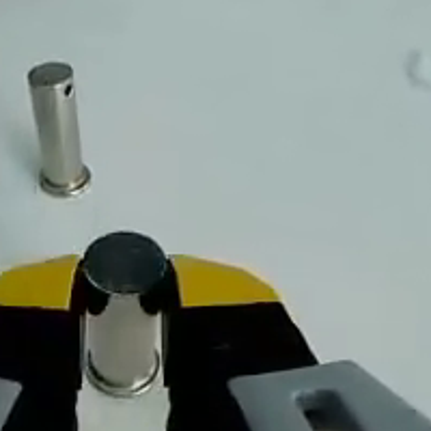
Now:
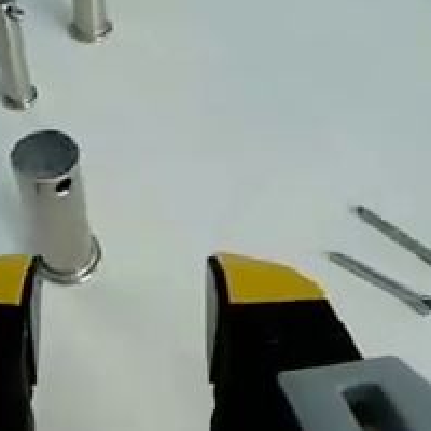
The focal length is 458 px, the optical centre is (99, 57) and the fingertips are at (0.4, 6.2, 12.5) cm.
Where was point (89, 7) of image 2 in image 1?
[59, 157]
